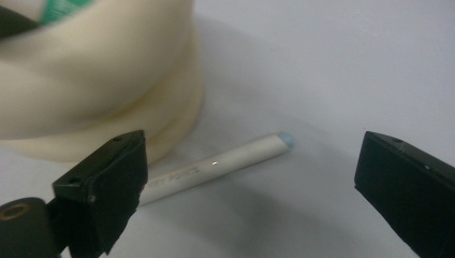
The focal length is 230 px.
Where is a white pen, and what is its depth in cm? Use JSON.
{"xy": [215, 165], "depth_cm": 13.2}
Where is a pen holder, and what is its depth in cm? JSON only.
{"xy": [101, 75], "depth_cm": 6.0}
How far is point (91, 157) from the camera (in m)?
0.069
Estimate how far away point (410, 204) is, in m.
0.069
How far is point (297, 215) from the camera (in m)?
0.135
